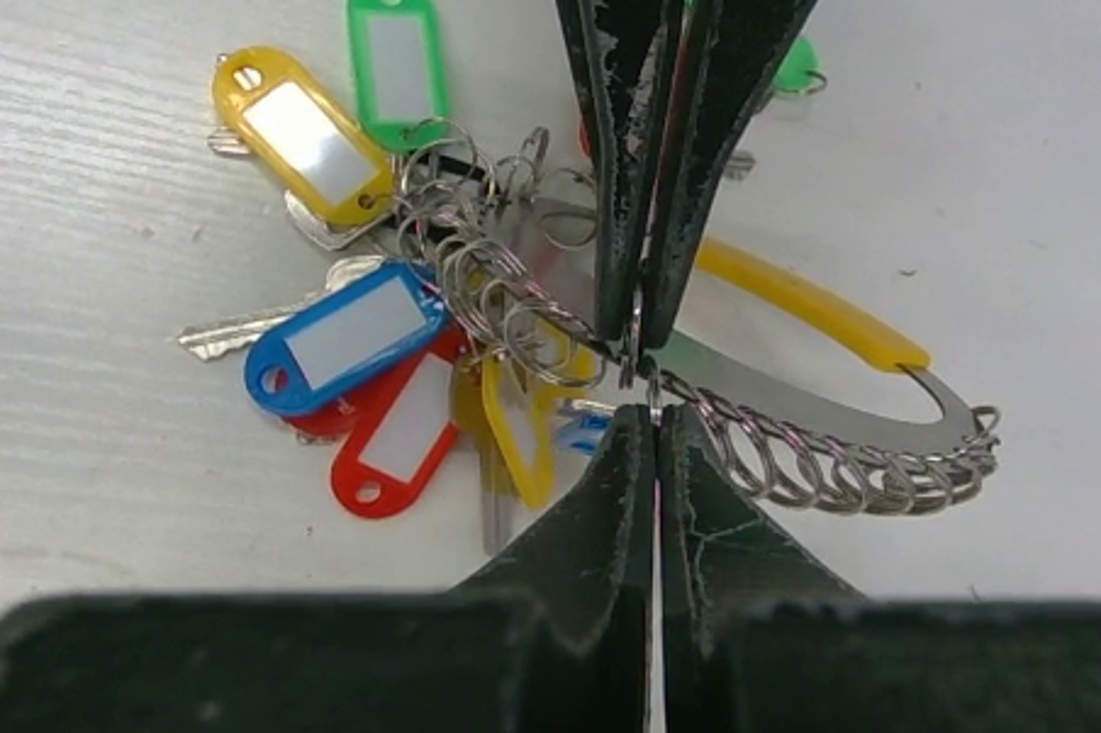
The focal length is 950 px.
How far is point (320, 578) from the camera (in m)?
0.218
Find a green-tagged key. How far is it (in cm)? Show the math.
Position in the image: (393, 20)
Endpoints: (355, 68), (442, 56)
Span in the image = √((442 − 355)² + (68 − 56)²) = 88 px
Physical span ≈ 2.2 cm
Distance = focal length × physical span / span in the image = 950 × 2.2 / 88 = 23.8 cm
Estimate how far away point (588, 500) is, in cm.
10.2
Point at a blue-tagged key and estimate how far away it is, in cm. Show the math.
Position in the image: (383, 317)
Endpoints: (320, 303), (364, 379)
Span in the image = √((364 − 320)² + (379 − 303)²) = 88 px
Physical span ≈ 2.1 cm
Distance = focal length × physical span / span in the image = 950 × 2.1 / 88 = 22.7 cm
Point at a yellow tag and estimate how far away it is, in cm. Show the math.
Position in the image: (269, 98)
Endpoints: (228, 57), (380, 215)
Span in the image = √((380 − 228)² + (215 − 57)²) = 219 px
Physical span ≈ 5.0 cm
Distance = focal length × physical span / span in the image = 950 × 5.0 / 219 = 21.7 cm
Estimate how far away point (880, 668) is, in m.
0.032
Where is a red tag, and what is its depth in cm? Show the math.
Position in the image: (398, 444)
Endpoints: (368, 397), (449, 452)
Span in the image = √((449 − 368)² + (452 − 397)²) = 98 px
Physical span ≈ 2.4 cm
Distance = focal length × physical span / span in the image = 950 × 2.4 / 98 = 23.3 cm
